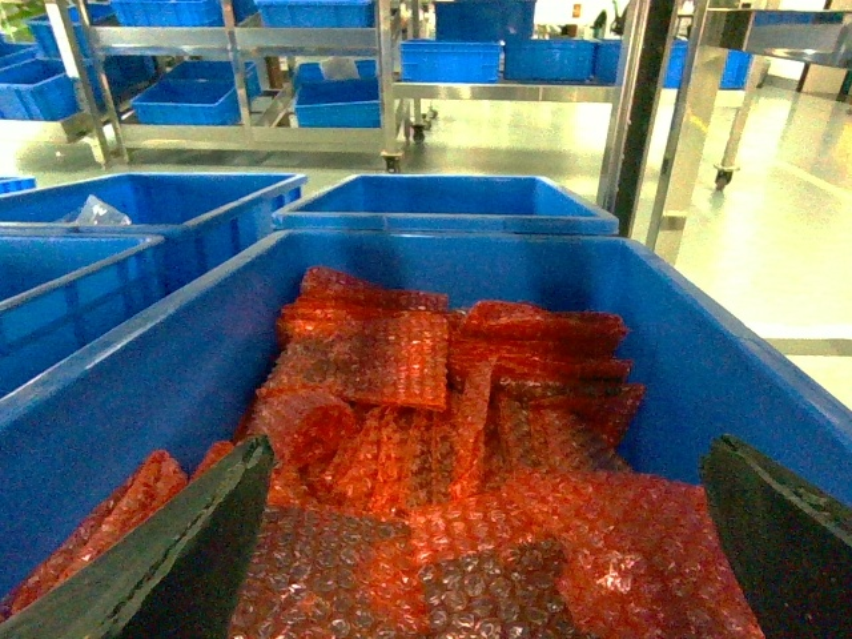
sideways offset of the blue bin at pixel (77,429) from fingertips	Left by 0.17 m.
lens-to-blue bin at pixel (77,429) distance	0.23 m.
